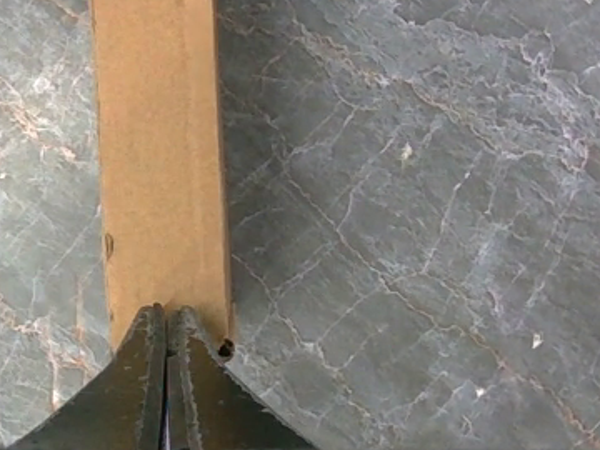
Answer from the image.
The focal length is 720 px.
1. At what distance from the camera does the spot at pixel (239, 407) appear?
In this image, the depth of the spot at pixel (239, 407) is roughly 0.091 m.
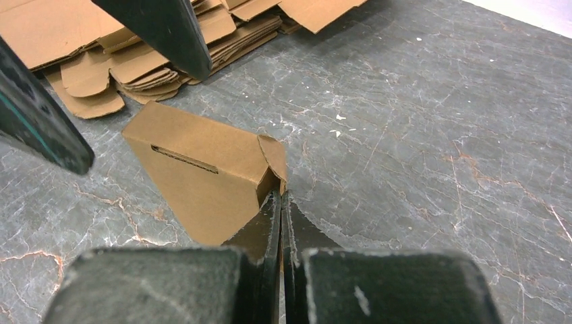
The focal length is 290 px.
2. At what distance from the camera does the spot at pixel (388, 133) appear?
In this image, the depth of the spot at pixel (388, 133) is roughly 0.316 m.
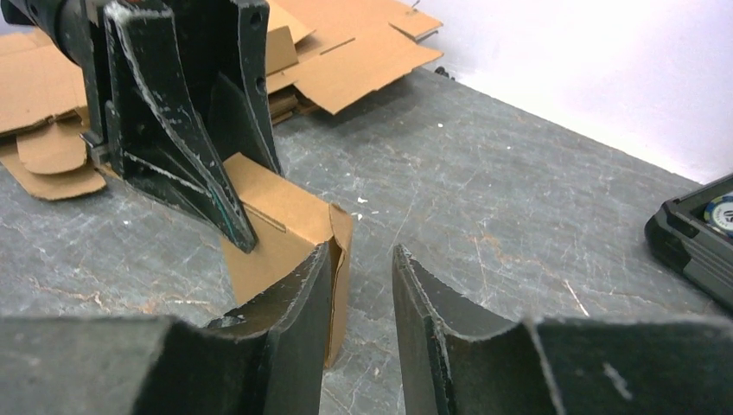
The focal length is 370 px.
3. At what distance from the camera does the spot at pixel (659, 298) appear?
In this image, the depth of the spot at pixel (659, 298) is roughly 0.332 m.
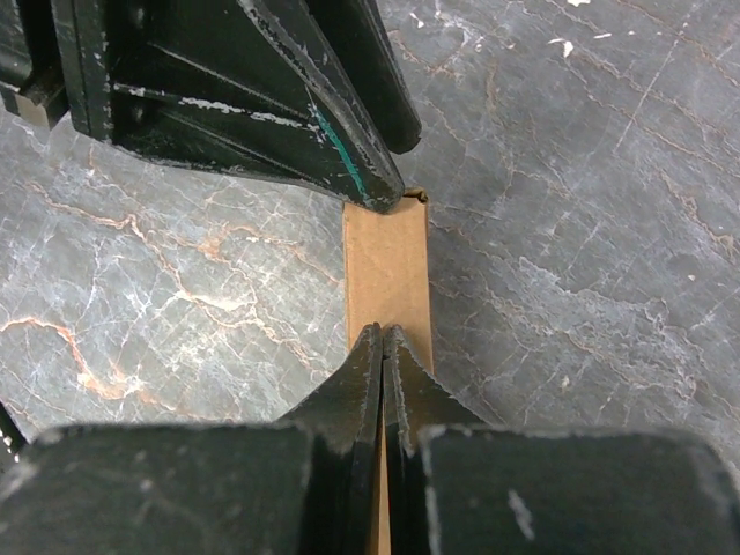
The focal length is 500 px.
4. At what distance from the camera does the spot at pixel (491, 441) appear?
In this image, the depth of the spot at pixel (491, 441) is roughly 0.033 m.
